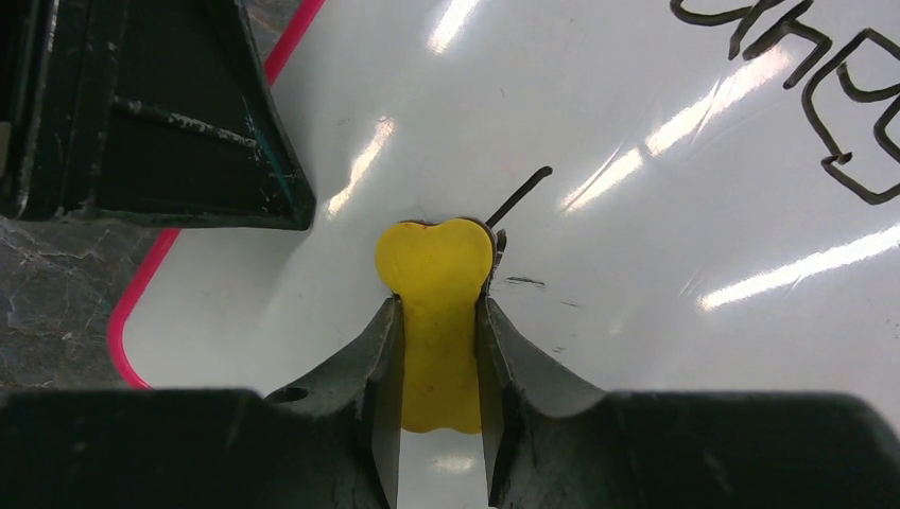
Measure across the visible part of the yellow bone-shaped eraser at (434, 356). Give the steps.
Physical size ≈ 6.5 cm
Endpoints: (434, 226), (434, 428)
Apparent size = 428 - 226 = 202 px
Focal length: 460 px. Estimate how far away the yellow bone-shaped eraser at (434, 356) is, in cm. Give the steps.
Depth = focal length * physical size / apparent size = 460 * 6.5 / 202 = 14.8 cm
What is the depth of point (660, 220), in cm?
14.8
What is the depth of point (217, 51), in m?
0.11
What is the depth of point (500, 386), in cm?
8.3
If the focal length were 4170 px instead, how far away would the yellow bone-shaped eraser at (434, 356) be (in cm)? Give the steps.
Depth = focal length * physical size / apparent size = 4170 * 6.5 / 202 = 134.2 cm
